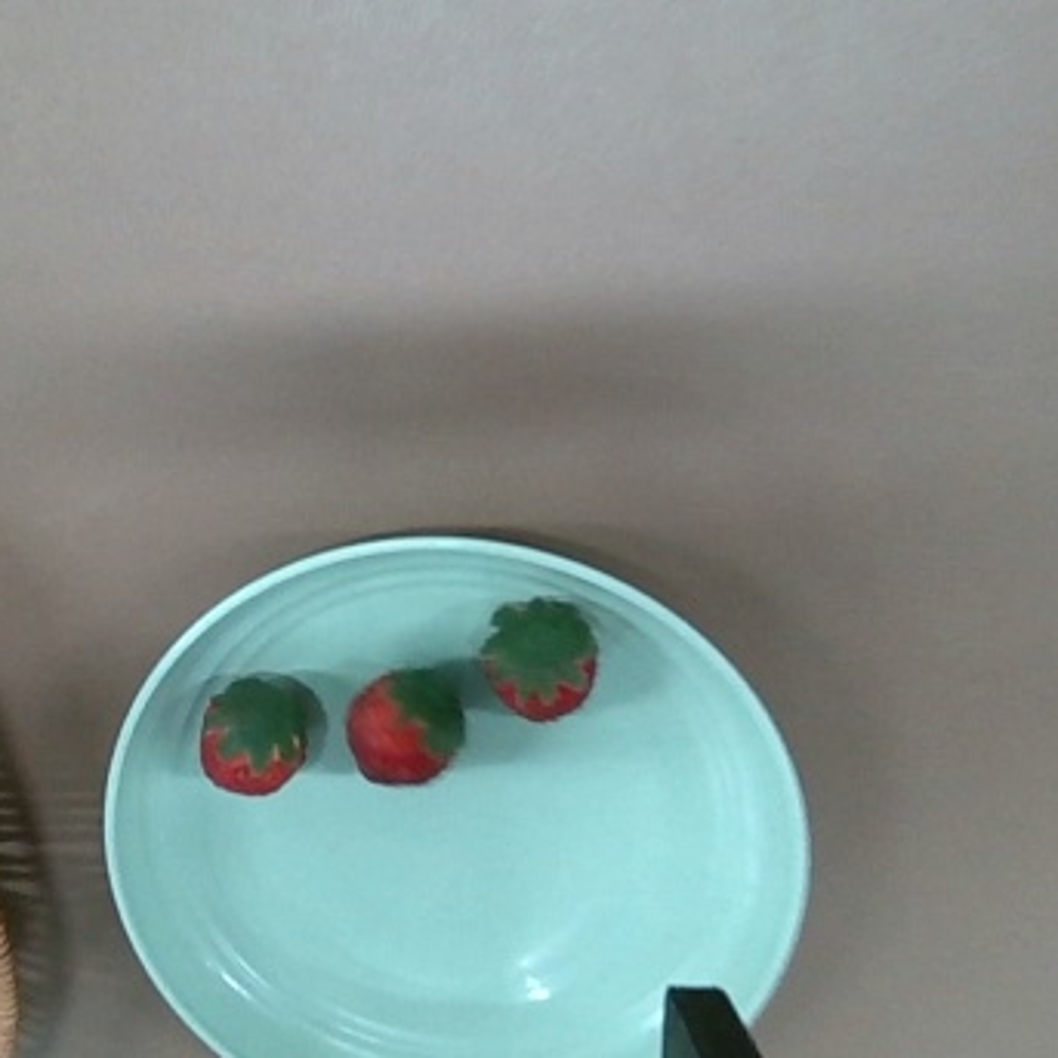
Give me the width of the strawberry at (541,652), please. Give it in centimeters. 3.0
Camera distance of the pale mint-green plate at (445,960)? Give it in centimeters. 37.4
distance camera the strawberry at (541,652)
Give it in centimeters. 31.0
